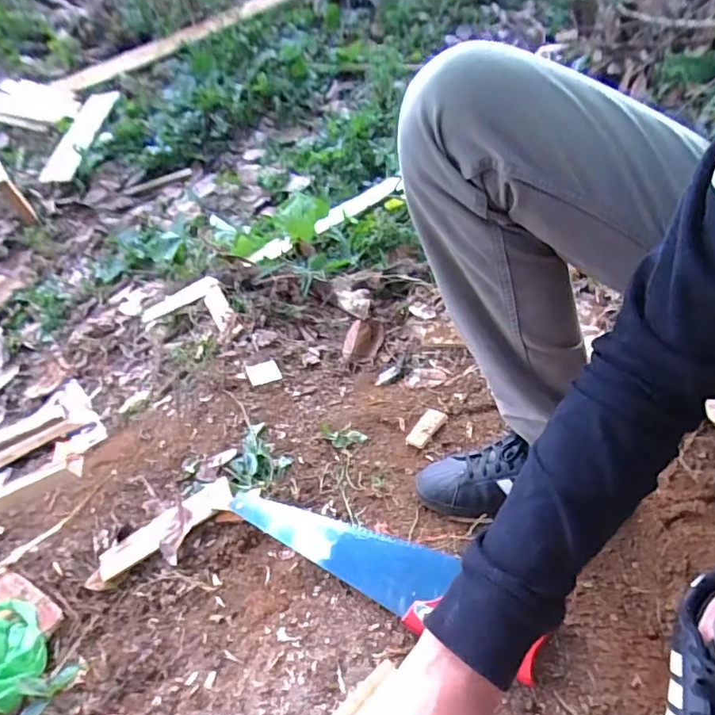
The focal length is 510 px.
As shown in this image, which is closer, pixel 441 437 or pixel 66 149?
pixel 441 437

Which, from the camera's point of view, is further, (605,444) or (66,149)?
(66,149)

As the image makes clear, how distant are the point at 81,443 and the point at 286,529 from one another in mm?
656

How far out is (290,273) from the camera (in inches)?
46.52

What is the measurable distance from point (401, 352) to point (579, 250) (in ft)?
1.973

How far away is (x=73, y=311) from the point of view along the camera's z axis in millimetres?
1503

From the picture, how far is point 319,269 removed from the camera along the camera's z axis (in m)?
1.187

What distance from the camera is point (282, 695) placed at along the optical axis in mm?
503

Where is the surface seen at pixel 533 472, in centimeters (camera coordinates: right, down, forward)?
(12.0, 7.9, 34.3)

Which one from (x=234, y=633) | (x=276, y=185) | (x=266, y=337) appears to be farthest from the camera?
(x=276, y=185)

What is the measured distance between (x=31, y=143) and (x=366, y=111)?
1341mm

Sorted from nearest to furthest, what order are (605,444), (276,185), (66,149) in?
(605,444)
(276,185)
(66,149)

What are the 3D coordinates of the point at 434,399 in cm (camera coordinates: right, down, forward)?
(13.0, 7.2, 85.2)

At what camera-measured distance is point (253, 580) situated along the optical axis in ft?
2.167

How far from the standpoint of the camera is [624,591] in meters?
0.540

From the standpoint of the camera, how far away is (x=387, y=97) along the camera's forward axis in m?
2.165

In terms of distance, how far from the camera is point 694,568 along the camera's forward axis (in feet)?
1.812

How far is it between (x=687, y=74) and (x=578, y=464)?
143.0 centimetres

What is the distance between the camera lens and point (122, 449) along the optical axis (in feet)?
3.193

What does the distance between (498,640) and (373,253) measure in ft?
3.351

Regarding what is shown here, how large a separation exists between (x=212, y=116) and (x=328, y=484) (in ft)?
6.059

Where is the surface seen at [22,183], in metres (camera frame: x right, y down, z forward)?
(-1.261, -0.652, 2.035)
